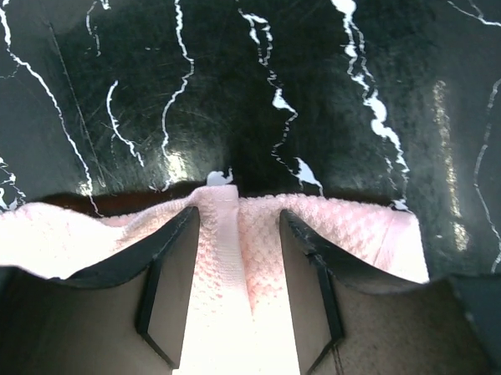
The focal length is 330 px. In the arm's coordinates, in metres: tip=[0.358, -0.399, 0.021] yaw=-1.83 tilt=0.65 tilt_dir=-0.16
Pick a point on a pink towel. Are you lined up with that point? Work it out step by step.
Pink towel: at (238, 326)
Going straight down, the gripper lands at: (239, 218)
Gap right in the picture ≈ 0.001 m
Gap up in the picture ≈ -0.055 m
Picture right, in the arm's axes = (cos(yaw), sin(yaw)) = (cos(-1.83), sin(-1.83)) = (-0.256, -0.967)
Picture up, in the arm's axes = (-sin(yaw), cos(yaw)) = (0.967, -0.256)
Move = gap right × picture right + gap up × picture up = 0.001 × (-0.256, -0.967) + (-0.055) × (0.967, -0.256) = (-0.053, 0.013) m
Target = tip + move = (0.358, -0.399) + (-0.053, 0.013) = (0.305, -0.386) m
Length of the move = √((-0.053)² + 0.013²) = 0.055 m
Lined up (within 0.02 m)? 0.055 ≥ 0.02, so no
